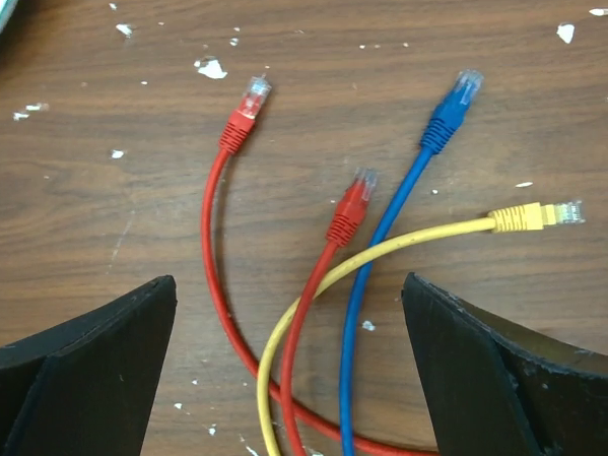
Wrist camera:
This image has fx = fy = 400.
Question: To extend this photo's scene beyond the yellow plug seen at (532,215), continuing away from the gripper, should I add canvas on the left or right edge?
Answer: right

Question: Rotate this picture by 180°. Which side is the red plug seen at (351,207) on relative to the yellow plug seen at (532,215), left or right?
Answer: right

